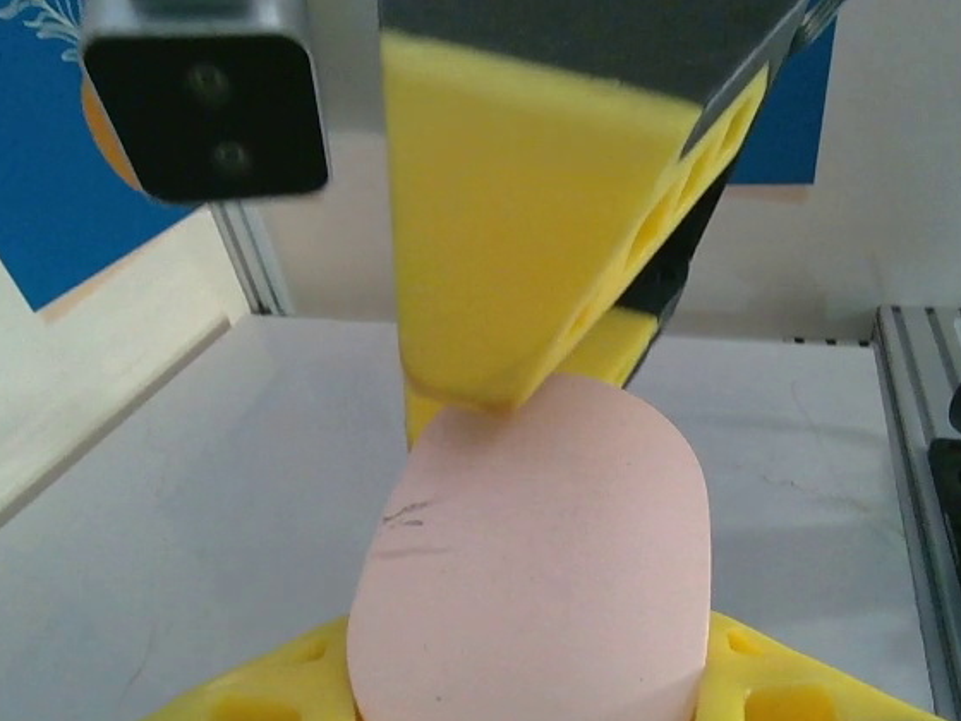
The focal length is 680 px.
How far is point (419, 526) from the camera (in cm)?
8.1
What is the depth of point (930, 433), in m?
0.52
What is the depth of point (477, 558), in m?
0.08
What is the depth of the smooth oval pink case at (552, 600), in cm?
7.7
